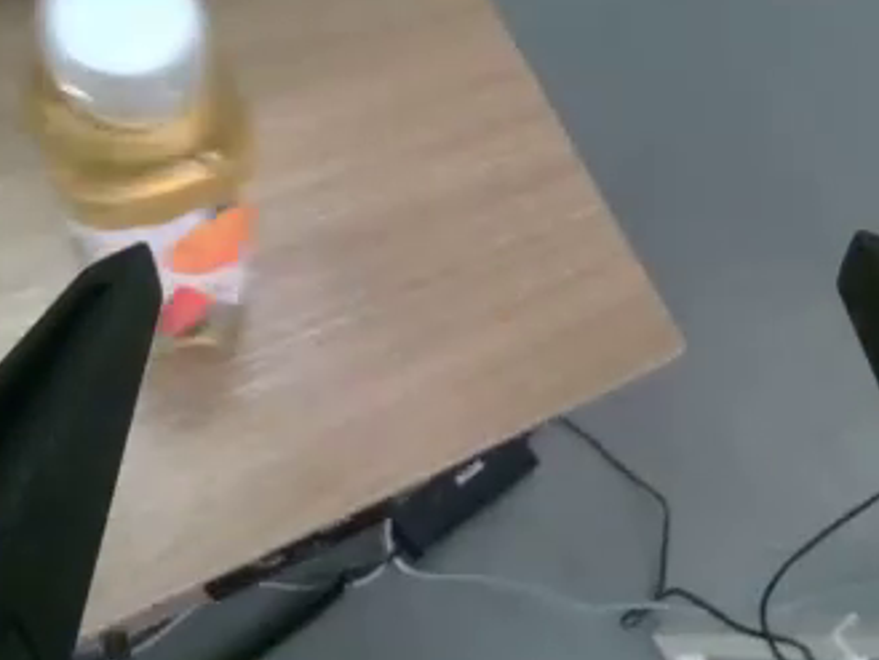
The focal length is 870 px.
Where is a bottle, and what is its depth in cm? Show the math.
Pixel: (153, 199)
Opposite edges: (57, 188), (245, 112)
Size in pixels = sqrt((245 - 57)^2 + (188 - 112)^2) = 203 px
Actual size ≈ 5.7 cm
Depth = focal length * actual size / size in pixels = 870 * 5.7 / 203 = 24.4 cm
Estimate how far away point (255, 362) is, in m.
0.36
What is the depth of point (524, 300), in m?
0.40
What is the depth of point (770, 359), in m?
1.22
